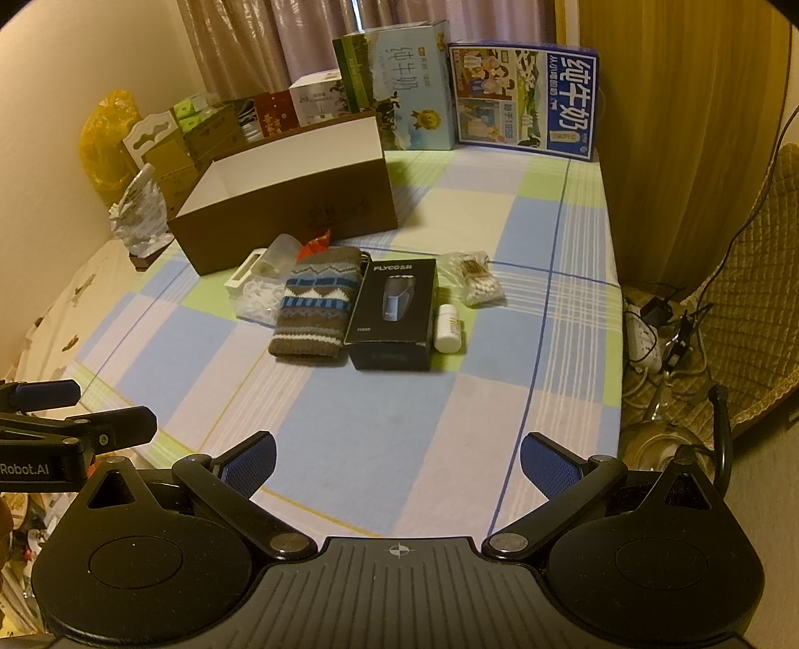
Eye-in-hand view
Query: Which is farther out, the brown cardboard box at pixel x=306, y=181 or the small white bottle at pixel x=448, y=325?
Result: the brown cardboard box
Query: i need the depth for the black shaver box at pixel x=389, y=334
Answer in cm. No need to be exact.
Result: 35 centimeters
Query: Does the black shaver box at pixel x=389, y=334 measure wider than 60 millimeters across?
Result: yes
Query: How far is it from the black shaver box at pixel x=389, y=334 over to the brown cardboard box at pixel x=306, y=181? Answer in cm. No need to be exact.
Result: 26 centimeters
